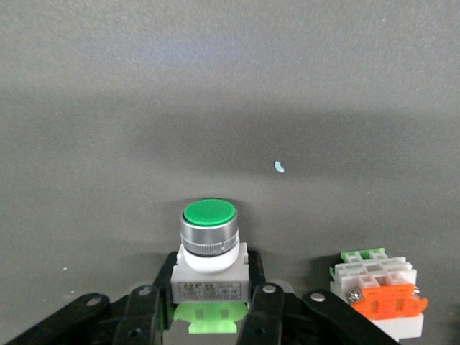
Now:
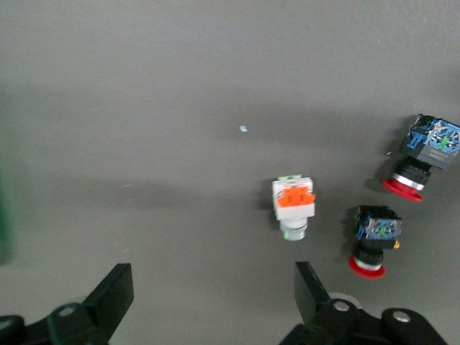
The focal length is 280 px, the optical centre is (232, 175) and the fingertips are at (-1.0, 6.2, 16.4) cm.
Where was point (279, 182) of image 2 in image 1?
[349, 266]
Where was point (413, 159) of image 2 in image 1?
out of view
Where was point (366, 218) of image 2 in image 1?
out of view
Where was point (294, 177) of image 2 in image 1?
[373, 254]
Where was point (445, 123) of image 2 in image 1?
out of view
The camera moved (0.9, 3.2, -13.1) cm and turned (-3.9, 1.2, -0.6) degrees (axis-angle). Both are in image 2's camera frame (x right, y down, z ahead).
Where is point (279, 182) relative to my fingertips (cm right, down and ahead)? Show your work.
In image 1: (349, 266)
Lens distortion: small
Without the rotation = (349, 266) rotated by (3.9, -1.2, 0.6) degrees = (339, 246)
Shift in y = 246 - 182 = 64 px
Pixels from centre = 246 - 175 = 71 px
Depth = (focal length · move down - pixels from centre · move ahead) / shift = (280 · 3.2 - 71 · (-13.1)) / 64 = (896 - (-930.1)) / 64 = 1826.1 / 64 = 28.5 cm
Right of the camera = (x - centre x) · depth / focal length = (279 - 232) · 28.5 / 280 = 4.8 cm
Down from the camera = (y - centre y) · depth / focal length = (182 - 175) · 28.5 / 280 = 0.7 cm
Offset = (right, down, depth) - fingertips = (4.8, 0.7, 28.5) - (-1.0, 6.2, 16.4) = (5.8, -5.5, 12.1) cm
Would the fingertips close on that exact spot? no
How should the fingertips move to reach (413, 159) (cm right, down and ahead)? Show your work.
In image 1: out of view, so can't triangulate
Depth ≈ 26.4 cm
Right of the camera ≈ 17.3 cm
Down from the camera ≈ -1.5 cm
Offset = (right, down, depth) - fingertips = (17.3, -1.5, 26.4) - (-1.0, 6.2, 16.4) = (18.3, -7.7, 10.0) cm
Would the fingertips close on that exact spot? no
